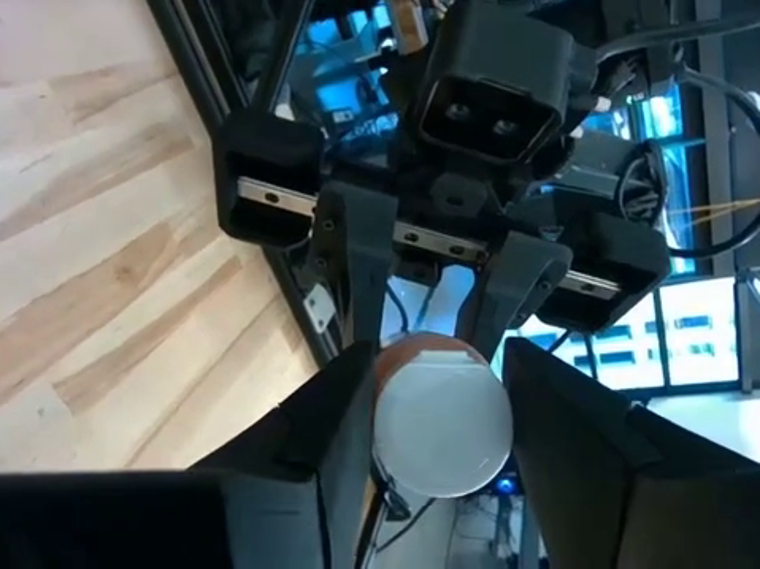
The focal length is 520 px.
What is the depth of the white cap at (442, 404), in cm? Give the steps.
True size ~ 2.6 cm
Opposite edges: (442, 351), (442, 498)
Size in the image = 498 - 351 = 147 px
Distance from the camera = focal length * true size / size in the image = 520 * 2.6 / 147 = 9.2 cm
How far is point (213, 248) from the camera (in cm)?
52.3
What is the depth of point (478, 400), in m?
0.09
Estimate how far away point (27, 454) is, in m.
0.33
